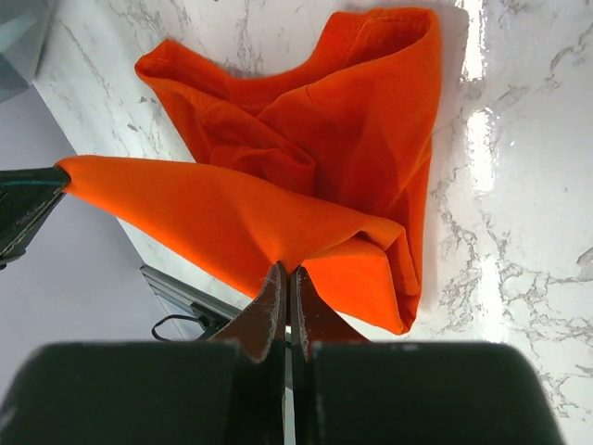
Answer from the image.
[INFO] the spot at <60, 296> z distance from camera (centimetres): 69.7
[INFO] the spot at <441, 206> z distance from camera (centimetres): 21.0
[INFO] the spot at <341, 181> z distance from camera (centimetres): 22.2
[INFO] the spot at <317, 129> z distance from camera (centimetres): 21.9
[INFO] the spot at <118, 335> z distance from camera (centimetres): 79.2
